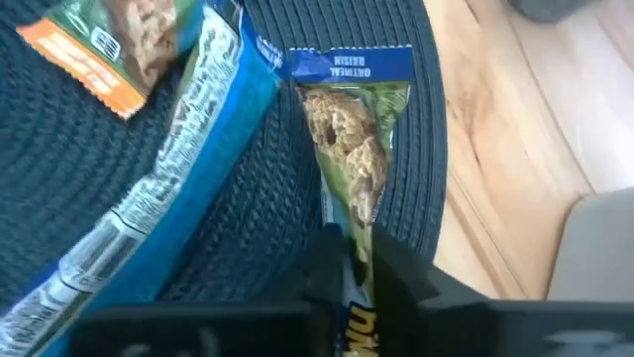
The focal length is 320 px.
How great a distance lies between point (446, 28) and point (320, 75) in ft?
0.26

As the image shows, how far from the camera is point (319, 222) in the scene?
124mm

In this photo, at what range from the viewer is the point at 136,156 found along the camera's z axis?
118mm

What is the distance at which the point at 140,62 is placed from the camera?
0.366 feet

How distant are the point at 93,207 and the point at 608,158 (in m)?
0.23

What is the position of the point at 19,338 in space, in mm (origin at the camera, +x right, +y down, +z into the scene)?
(-77, 41, 82)

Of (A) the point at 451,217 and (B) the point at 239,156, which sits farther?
(A) the point at 451,217

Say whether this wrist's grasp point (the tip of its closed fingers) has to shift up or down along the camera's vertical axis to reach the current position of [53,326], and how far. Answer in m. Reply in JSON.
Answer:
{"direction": "down", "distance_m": 0.020}

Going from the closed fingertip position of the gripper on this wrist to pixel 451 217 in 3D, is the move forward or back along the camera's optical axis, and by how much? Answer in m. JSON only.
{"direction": "forward", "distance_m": 0.031}

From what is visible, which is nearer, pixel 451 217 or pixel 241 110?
pixel 241 110

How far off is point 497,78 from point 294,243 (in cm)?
12.4

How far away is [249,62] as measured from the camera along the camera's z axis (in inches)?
4.18

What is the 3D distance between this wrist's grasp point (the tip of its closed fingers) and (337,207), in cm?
1.3

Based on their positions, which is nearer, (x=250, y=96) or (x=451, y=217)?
(x=250, y=96)

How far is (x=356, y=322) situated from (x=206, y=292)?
56mm

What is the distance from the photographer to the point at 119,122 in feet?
0.39

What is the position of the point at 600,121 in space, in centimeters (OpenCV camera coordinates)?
(14.5, -3.0, 16.2)

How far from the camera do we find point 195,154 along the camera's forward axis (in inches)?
3.76

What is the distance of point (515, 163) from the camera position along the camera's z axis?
0.491 feet

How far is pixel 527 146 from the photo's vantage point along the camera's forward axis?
0.15 meters

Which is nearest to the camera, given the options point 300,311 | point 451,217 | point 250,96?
point 300,311

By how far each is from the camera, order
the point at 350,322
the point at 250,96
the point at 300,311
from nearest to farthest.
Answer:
the point at 300,311 → the point at 350,322 → the point at 250,96

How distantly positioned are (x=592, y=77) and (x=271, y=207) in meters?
0.18

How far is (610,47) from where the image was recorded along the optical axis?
16.8 centimetres

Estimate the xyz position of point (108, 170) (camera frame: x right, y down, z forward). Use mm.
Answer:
(-76, -4, 115)

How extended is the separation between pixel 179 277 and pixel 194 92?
0.212 feet

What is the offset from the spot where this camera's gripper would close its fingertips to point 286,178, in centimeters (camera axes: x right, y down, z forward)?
(-2.2, -1.9, 1.6)
